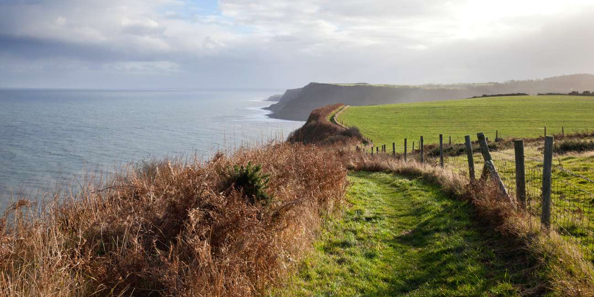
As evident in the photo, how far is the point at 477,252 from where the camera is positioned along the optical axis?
21.0 ft

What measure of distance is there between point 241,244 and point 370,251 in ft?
10.4

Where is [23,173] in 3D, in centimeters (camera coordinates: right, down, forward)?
(-2523, 234, 3350)

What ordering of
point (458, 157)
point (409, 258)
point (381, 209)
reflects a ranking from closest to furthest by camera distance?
point (409, 258) < point (381, 209) < point (458, 157)

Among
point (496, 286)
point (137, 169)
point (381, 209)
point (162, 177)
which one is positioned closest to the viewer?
point (496, 286)

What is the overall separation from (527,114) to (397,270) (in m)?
56.7

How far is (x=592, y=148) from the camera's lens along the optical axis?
877 inches

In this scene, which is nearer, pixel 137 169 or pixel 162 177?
pixel 162 177

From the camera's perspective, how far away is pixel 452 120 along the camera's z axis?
177 ft

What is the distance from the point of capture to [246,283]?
512 cm

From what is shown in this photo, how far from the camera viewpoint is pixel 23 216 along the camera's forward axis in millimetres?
6016

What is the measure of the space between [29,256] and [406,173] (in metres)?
15.1

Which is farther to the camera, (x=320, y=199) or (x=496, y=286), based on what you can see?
(x=320, y=199)

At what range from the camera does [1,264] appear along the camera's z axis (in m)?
4.46

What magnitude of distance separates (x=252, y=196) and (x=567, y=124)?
49.6 meters

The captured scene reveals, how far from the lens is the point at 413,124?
5344 cm

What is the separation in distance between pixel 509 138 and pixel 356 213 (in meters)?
29.7

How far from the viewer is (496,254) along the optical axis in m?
6.20

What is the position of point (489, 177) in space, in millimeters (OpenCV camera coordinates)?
(4795, 724, 9047)

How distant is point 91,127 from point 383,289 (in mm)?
81255

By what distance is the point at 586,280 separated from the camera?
184 inches

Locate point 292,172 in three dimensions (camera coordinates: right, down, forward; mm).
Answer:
(-121, 593, 9141)

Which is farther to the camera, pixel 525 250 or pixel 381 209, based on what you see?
pixel 381 209
